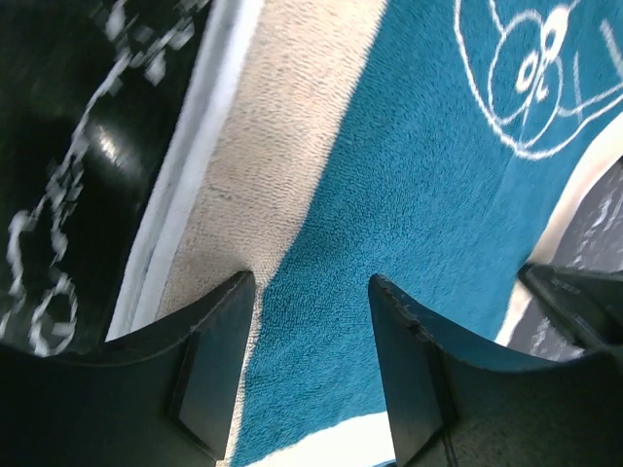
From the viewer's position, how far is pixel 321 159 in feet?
0.488

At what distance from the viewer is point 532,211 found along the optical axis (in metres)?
0.286

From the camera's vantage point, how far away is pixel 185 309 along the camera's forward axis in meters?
0.102

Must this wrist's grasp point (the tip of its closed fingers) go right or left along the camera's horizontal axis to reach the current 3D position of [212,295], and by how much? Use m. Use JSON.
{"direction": "left", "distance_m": 0.029}

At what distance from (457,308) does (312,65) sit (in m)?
0.207

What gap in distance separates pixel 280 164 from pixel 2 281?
0.090 m

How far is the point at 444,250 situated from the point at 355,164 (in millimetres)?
101

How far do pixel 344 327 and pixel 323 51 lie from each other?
0.425 feet

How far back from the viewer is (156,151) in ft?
0.376

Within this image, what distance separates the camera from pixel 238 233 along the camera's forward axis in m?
0.139

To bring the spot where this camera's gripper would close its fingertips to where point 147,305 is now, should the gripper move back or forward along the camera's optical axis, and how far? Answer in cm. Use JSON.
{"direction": "back", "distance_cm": 2.0}

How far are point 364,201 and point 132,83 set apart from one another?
10.3cm

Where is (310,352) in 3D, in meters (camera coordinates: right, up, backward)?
(-0.001, -0.057, -0.188)

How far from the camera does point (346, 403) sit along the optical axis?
226 millimetres

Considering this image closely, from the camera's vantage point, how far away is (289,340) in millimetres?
175

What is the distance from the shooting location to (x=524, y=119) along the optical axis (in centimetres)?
22.6

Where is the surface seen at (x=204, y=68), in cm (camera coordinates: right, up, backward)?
(-3.2, 5.1, -11.3)

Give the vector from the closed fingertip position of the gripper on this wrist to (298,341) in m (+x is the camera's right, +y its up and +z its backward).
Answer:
(-0.005, -0.030, -0.030)

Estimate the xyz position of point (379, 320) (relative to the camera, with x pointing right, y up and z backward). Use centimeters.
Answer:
(2.3, -2.9, -13.4)

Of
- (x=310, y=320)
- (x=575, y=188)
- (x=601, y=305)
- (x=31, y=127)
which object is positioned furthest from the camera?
(x=575, y=188)

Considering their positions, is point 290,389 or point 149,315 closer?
point 149,315

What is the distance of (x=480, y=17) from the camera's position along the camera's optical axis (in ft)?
0.566

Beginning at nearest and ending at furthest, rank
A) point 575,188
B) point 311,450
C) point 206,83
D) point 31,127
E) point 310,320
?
point 31,127, point 206,83, point 310,320, point 311,450, point 575,188

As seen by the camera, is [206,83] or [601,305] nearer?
[206,83]

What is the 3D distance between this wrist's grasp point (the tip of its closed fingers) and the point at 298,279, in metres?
0.017

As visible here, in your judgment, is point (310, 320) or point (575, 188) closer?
point (310, 320)

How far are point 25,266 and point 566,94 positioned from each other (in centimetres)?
30.0
